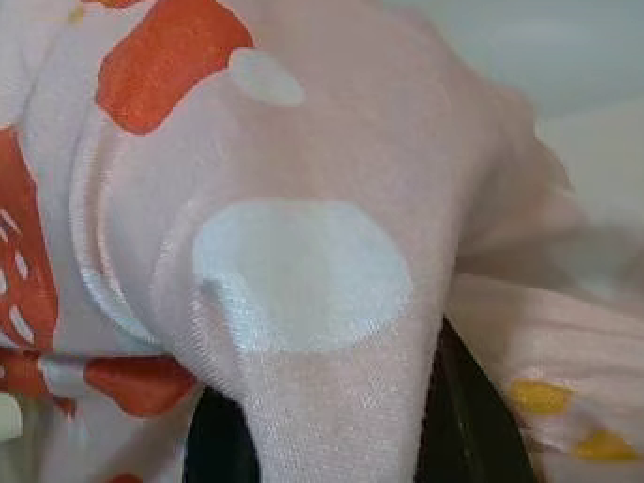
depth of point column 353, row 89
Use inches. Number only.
3.3

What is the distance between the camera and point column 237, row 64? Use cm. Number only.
8.4

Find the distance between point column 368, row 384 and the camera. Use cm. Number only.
6.4

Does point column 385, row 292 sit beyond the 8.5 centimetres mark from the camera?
No

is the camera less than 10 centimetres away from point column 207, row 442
Yes

